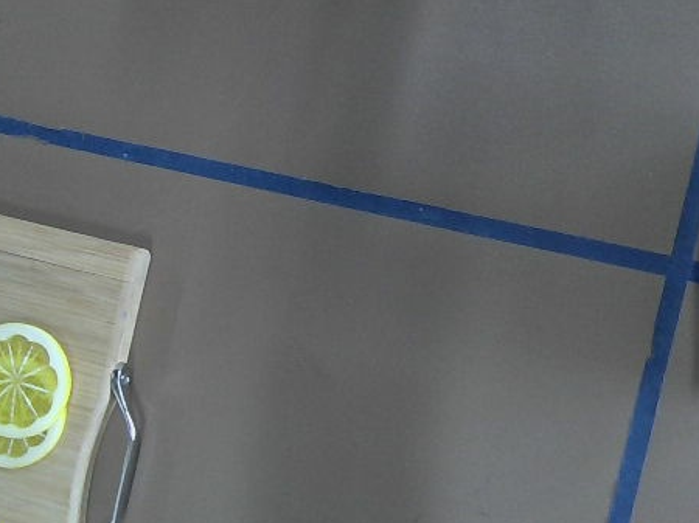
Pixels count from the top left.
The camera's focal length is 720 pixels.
Query: Where along the depth axis is the surface at (636, 208), counting from the camera?
Result: Approx. 35.1 centimeters.
Query: Along the viewing direction, how far away is the surface at (156, 28)?
Result: Approx. 38.9 centimeters.
Query: What's the depth to the surface at (14, 371)?
Result: Approx. 36.6 centimeters.
Query: need distance the surface at (365, 478) to the surface at (156, 28)
Result: Approx. 26.3 centimeters.
Query: What's the camera's distance to the surface at (626, 460)?
Result: Approx. 34.6 centimeters.
Query: The surface at (326, 278) is how far from the camera?
Result: Approx. 37.0 centimeters.
Query: The surface at (636, 208) is how far from the surface at (14, 371)?
Result: Approx. 32.2 centimeters.
Query: Give me the range from the camera to the surface at (417, 449).
Result: Approx. 36.0 centimeters.
